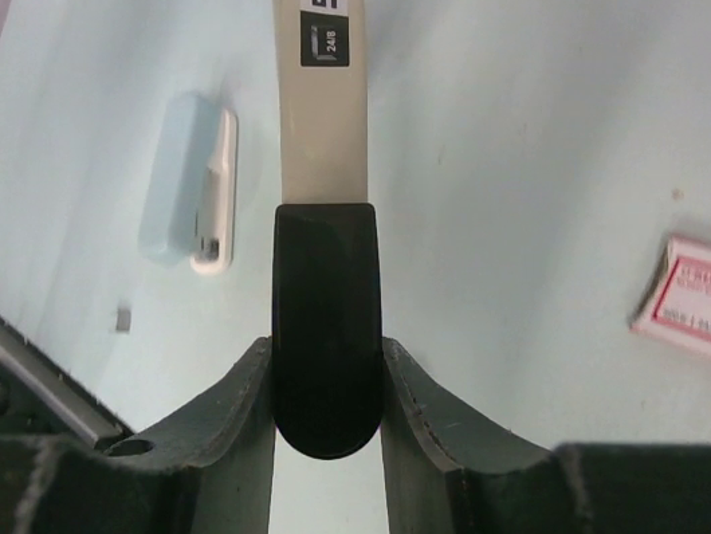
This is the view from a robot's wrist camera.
lens-to-spot at pixel x=474, y=234 distance - 0.26m.
the spot at pixel x=349, y=172 camera depth - 0.14m.
measured depth of the spot at pixel x=472, y=417 - 0.09m.
depth to the spot at pixel x=341, y=86 - 0.14m.
depth margin the spot at pixel x=226, y=224 over the spot at pixel x=349, y=224 - 0.19m.
Euclidean the spot at pixel x=472, y=417–the spot at pixel x=226, y=224 - 0.26m.
the spot at pixel x=24, y=322 depth - 0.43m.
